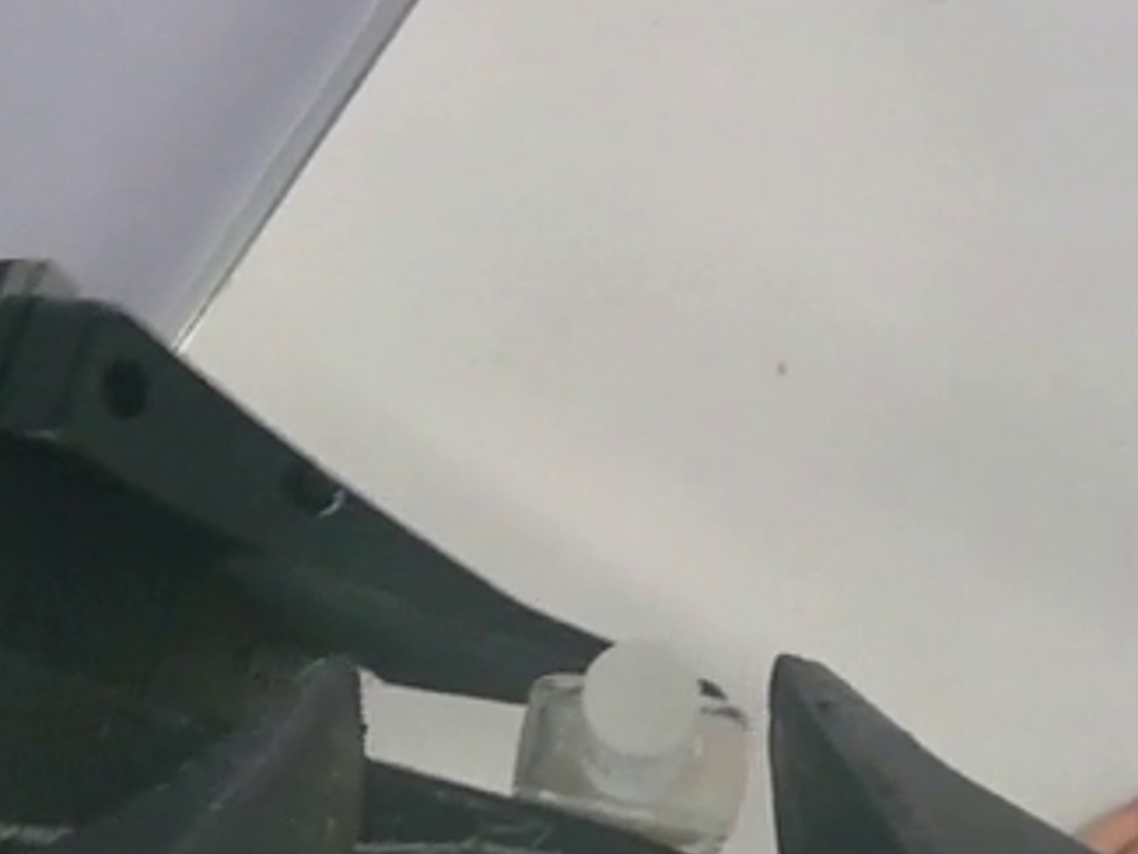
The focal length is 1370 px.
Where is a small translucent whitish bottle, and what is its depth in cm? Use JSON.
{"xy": [628, 747], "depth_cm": 19.7}
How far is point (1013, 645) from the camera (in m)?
0.49
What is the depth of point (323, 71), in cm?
77.8
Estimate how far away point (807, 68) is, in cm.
59.8
